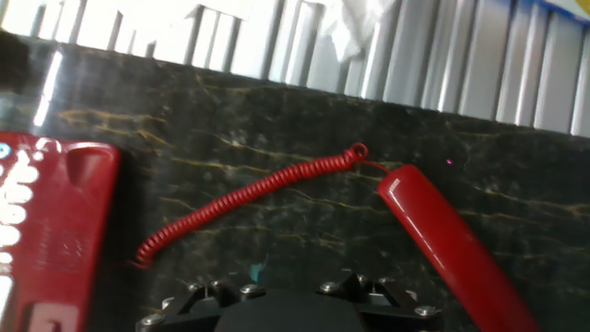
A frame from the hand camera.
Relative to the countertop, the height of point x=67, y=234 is 37 mm.
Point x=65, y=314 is 44 mm above the countertop.
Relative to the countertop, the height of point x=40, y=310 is 46 mm.
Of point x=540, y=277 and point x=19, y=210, point x=19, y=210 is higher.
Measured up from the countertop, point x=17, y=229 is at 42 mm.
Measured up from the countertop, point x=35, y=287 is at 46 mm.
